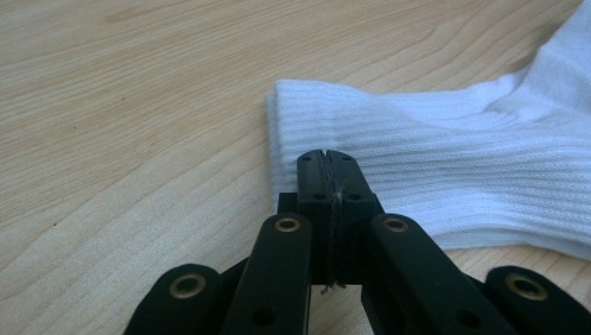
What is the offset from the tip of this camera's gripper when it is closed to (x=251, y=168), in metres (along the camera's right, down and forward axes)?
(-0.028, -0.007, 0.012)

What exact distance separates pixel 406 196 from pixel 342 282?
1.54 inches

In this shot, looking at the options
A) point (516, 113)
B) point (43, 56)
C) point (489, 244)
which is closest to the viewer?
point (489, 244)

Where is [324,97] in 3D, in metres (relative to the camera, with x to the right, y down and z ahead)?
(0.011, -0.027, 0.117)

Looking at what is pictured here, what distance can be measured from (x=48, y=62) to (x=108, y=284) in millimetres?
119

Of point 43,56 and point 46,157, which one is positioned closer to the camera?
point 46,157

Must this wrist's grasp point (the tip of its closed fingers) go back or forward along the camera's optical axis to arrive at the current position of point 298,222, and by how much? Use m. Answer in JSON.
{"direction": "back", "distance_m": 0.040}

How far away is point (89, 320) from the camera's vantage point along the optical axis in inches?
3.94

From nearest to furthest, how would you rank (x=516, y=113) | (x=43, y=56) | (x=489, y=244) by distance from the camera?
(x=489, y=244) < (x=516, y=113) < (x=43, y=56)

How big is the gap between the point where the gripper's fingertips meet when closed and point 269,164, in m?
0.023

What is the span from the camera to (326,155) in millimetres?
102

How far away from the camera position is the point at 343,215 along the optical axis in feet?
0.255

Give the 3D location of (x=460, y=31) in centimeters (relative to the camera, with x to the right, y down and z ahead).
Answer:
(9.0, -7.5, 16.4)

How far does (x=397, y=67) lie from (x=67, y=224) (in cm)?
16.0

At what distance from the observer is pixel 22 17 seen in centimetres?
16.4

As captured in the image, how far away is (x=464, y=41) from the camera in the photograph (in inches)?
6.34

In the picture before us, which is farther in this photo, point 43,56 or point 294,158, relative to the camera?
point 43,56

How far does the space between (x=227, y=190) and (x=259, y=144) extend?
0.96 inches

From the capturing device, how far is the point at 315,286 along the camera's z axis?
0.104 m

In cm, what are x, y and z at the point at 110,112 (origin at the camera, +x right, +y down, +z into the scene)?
(-8.5, -2.5, 13.8)

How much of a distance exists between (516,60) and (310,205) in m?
0.150

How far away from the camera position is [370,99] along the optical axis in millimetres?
118

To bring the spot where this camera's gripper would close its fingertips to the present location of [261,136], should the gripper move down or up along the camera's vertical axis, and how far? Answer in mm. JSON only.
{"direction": "up", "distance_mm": 21}

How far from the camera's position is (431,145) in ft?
0.345

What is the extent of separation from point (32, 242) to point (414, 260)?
133mm

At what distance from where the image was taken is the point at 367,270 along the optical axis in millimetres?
77

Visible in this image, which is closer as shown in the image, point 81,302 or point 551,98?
point 81,302
